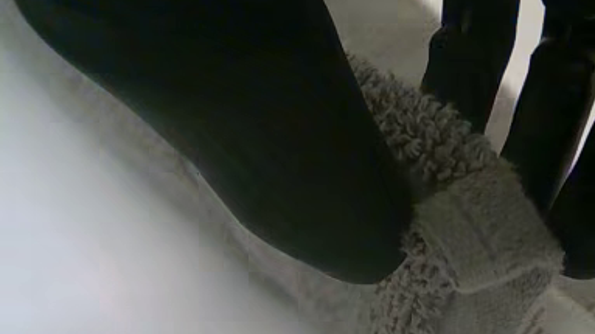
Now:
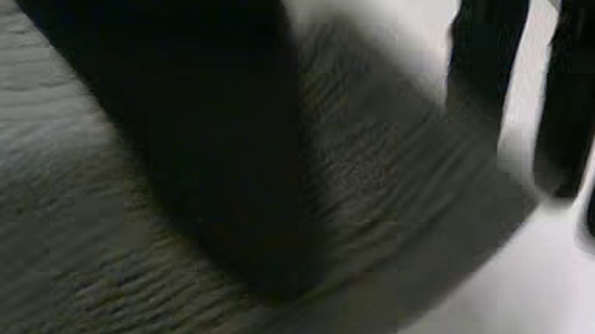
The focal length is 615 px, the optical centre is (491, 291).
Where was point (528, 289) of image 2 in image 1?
out of view
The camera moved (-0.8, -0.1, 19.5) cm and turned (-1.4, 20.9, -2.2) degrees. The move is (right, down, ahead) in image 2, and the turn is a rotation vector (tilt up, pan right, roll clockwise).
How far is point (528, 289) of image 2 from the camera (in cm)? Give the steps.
Match in image 1: out of view, so can't triangulate
Depth ≈ 25.2 cm
